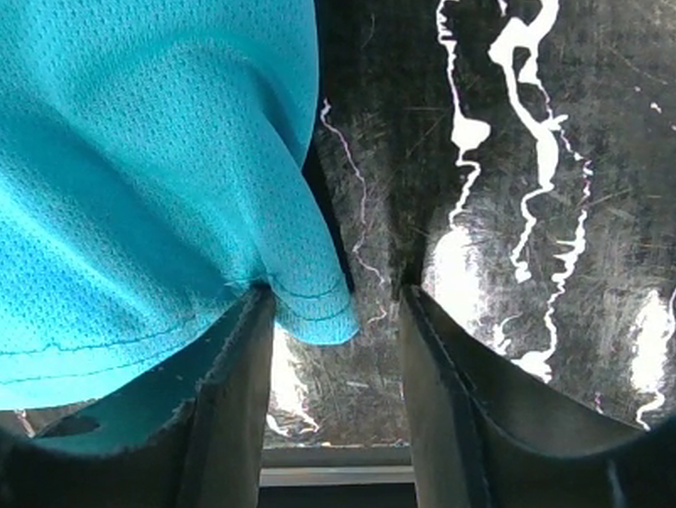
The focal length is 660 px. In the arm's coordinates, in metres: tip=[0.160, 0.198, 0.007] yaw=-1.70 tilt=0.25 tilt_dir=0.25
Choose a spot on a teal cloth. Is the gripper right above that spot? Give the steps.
Teal cloth: at (58, 70)
Where the gripper would land: (332, 302)
Gap right in the picture ≈ -0.042 m
Gap up in the picture ≈ 0.060 m
Picture right, in the arm's axes = (cos(yaw), sin(yaw)) = (cos(-1.70), sin(-1.70)) = (-0.129, -0.992)
Picture up, in the arm's axes = (-sin(yaw), cos(yaw)) = (0.992, -0.129)
Move = gap right × picture right + gap up × picture up = -0.042 × (-0.129, -0.992) + 0.060 × (0.992, -0.129) = (0.065, 0.034) m
Goal = tip + move = (0.160, 0.198) + (0.065, 0.034) = (0.225, 0.232) m
Length of the move = √(0.065² + 0.034²) = 0.073 m
Lined up (within 0.02 m)? 0.073 ≥ 0.02, so no
